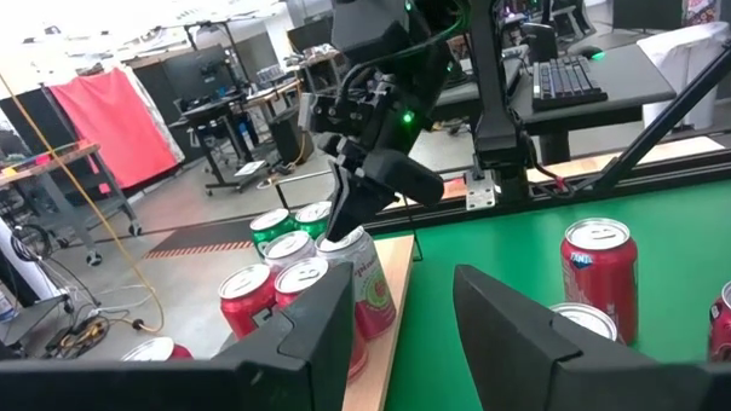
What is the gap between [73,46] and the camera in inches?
186.71

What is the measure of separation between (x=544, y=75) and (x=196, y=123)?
3.86 m

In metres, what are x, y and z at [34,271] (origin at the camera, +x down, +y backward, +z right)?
(0.472, -2.782, -2.366)

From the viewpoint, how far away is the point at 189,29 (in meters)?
4.85

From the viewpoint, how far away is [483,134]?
0.63m

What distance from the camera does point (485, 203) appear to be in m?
0.70

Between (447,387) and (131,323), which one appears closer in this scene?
(447,387)

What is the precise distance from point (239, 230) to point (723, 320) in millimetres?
3314

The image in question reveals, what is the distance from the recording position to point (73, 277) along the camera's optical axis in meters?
3.16

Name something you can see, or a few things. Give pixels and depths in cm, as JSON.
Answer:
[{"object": "can", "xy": [366, 287], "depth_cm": 40.9}]

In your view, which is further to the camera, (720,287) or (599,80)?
(599,80)

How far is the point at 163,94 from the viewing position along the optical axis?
502.4 centimetres

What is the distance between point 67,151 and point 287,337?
14.142ft

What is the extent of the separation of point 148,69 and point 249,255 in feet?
11.26

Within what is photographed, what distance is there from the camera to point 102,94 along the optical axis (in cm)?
477.4

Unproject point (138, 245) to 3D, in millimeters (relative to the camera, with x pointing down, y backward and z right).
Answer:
(382, -3668, -2131)

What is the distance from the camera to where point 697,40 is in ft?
6.69

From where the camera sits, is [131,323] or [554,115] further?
[131,323]
